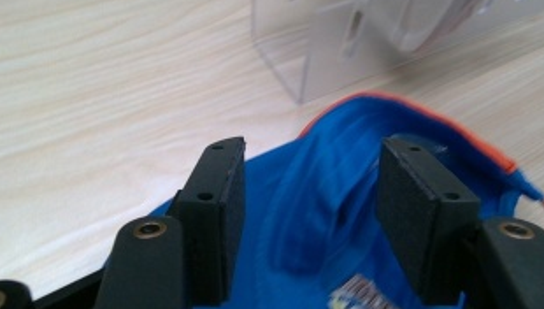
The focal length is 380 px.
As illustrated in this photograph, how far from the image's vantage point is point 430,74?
0.265 meters

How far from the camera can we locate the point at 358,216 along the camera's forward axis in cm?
17.7

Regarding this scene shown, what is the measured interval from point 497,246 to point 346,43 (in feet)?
0.558

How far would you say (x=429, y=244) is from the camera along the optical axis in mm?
79

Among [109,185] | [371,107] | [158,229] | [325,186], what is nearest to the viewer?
[158,229]

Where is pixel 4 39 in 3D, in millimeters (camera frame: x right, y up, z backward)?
(-176, 76, -261)

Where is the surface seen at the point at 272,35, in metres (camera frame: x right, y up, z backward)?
(0.001, 0.083, -0.272)

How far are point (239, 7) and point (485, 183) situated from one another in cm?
21.3

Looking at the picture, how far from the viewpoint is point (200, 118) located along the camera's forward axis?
232 mm

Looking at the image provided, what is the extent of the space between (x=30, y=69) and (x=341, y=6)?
0.641 ft

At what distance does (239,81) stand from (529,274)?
0.212 metres

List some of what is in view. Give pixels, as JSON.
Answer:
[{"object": "clear rack", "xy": [311, 57]}]

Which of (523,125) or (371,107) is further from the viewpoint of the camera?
(523,125)

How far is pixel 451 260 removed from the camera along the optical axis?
7.9 centimetres

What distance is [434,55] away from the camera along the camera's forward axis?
277 mm

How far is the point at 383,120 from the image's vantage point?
18.4cm

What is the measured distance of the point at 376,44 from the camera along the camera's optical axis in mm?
233

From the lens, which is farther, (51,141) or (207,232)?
(51,141)
